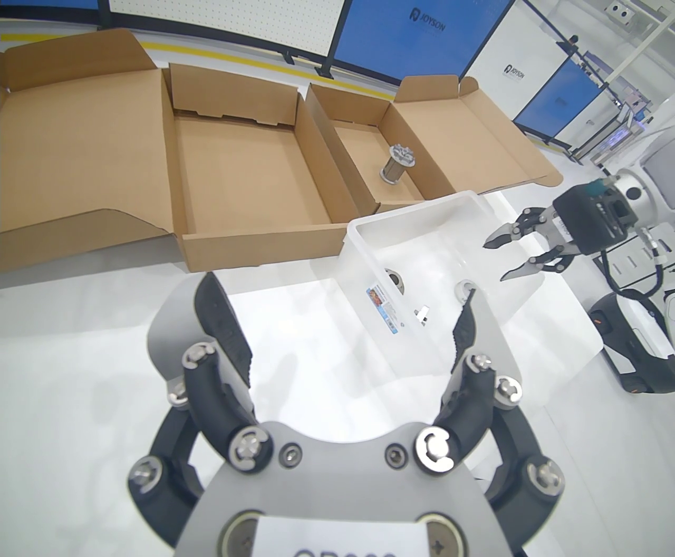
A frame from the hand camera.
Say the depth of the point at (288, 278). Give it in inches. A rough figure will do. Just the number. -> 13
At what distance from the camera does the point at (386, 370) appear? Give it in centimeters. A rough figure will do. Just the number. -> 33
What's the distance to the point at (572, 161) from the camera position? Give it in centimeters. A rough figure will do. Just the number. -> 314
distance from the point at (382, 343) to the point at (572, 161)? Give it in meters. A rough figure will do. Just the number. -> 4.56
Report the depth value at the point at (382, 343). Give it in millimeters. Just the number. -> 317
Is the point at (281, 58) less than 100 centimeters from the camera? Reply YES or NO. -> NO
